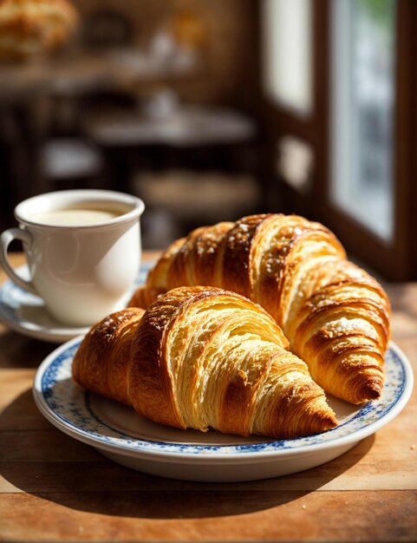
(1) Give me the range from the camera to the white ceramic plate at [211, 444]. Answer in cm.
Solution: ~66.2 centimetres
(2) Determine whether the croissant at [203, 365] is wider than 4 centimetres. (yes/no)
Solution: yes
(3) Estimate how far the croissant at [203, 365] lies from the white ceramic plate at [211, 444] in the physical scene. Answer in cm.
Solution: ~4.4 centimetres
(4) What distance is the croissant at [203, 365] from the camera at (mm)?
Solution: ~658 millimetres
